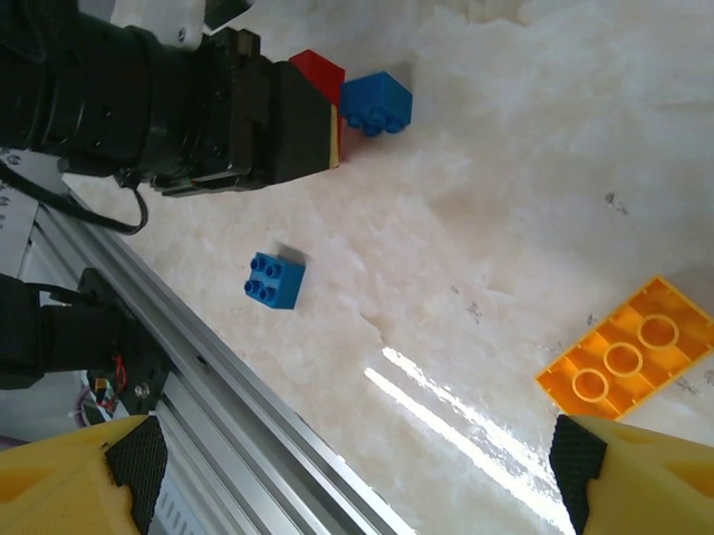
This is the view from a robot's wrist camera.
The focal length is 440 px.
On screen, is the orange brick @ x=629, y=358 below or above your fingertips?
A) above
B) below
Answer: A
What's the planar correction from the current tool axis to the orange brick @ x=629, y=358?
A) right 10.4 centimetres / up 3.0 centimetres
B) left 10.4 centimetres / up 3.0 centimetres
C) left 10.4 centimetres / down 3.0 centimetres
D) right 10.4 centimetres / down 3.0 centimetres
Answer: D
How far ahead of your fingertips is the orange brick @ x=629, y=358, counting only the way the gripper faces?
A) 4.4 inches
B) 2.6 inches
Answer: B
